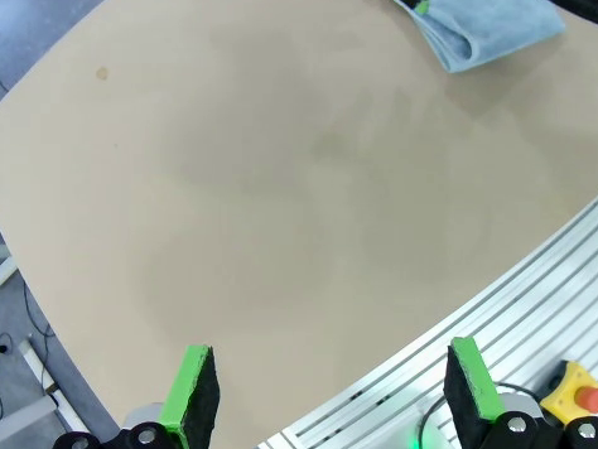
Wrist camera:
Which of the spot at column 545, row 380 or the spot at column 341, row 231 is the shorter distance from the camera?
the spot at column 341, row 231

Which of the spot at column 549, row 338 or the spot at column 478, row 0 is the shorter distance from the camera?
the spot at column 478, row 0

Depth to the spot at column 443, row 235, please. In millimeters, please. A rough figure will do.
491 mm

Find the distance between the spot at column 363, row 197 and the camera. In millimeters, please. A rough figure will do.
502 mm

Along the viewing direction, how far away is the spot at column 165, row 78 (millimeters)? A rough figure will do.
533 mm

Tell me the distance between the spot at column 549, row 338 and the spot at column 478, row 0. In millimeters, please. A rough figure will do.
489 mm

